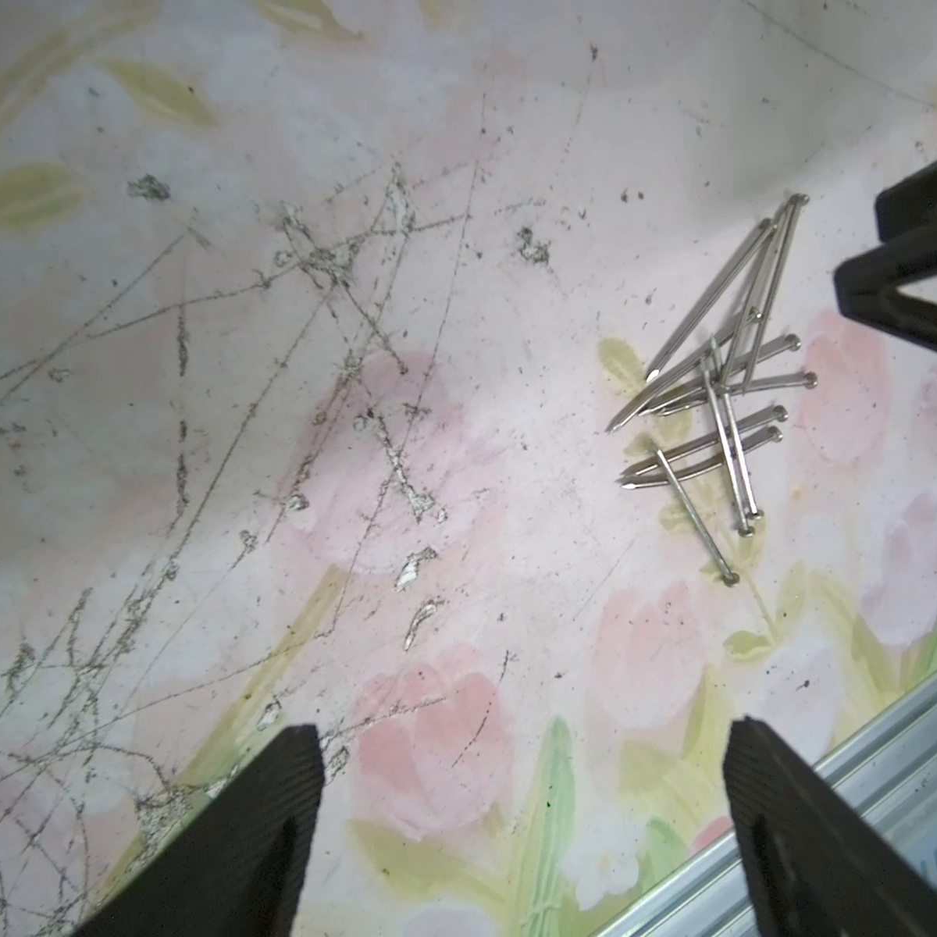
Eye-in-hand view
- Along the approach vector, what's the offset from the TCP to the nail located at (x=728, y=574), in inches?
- 4.6 in
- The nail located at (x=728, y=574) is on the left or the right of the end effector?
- right
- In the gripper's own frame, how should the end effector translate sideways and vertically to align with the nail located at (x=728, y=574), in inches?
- right by 3.4 in; down by 2.2 in
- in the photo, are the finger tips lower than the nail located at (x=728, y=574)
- yes
